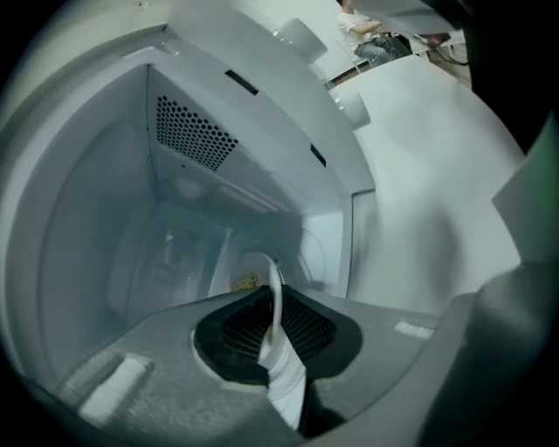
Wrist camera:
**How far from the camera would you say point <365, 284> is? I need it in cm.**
12.1 centimeters

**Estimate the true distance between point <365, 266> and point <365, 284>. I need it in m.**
0.020 meters

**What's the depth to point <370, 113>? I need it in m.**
0.216 meters

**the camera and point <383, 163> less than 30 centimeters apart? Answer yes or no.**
yes

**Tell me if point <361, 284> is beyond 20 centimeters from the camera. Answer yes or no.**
no

